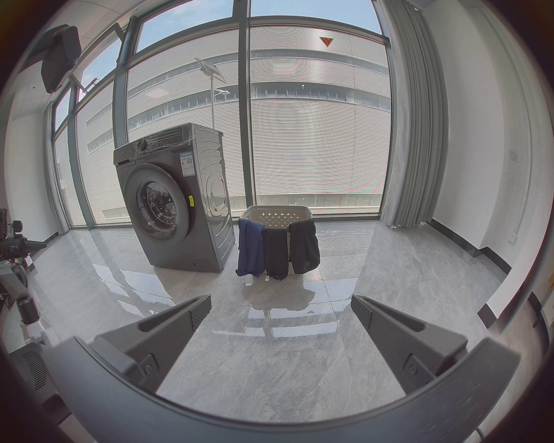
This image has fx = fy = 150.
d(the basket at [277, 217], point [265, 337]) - 667 mm
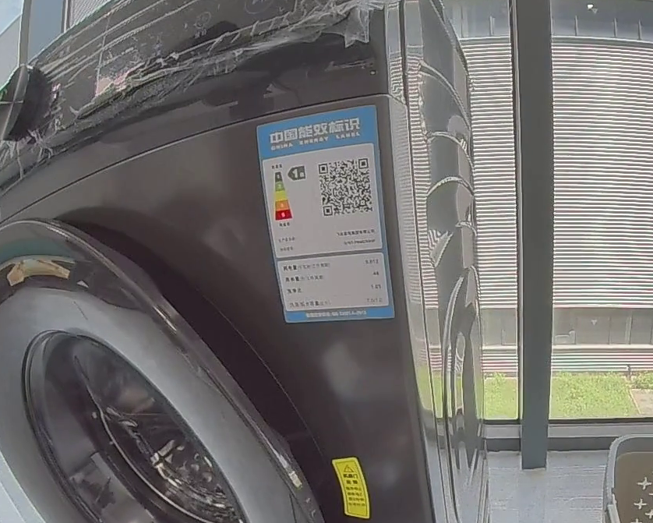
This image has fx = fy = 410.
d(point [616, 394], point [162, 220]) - 1090 mm
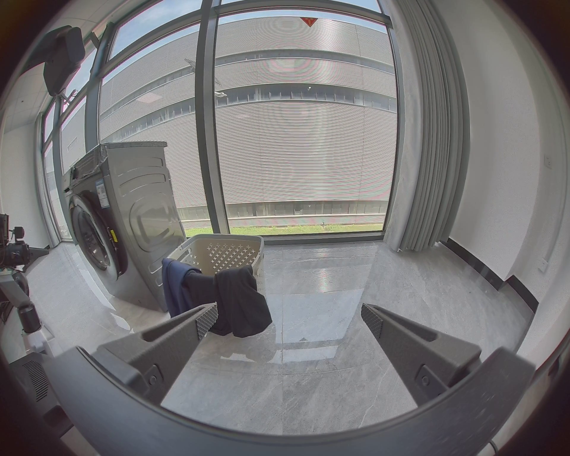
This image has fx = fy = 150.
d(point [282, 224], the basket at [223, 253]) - 648 mm
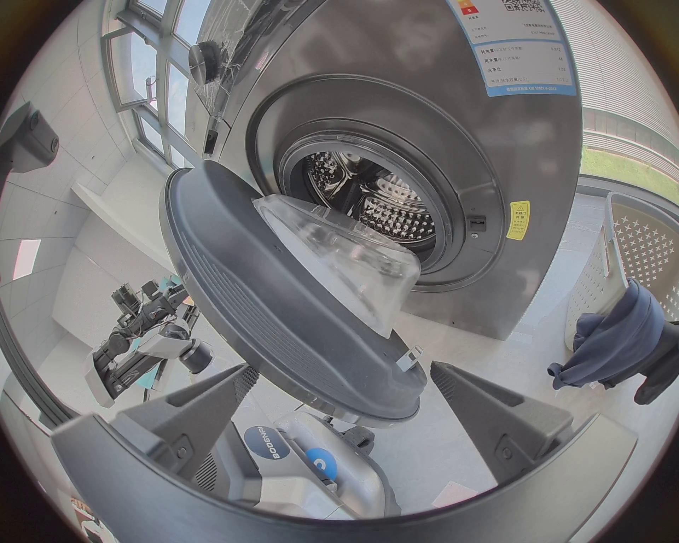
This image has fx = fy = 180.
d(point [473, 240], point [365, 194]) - 492 mm
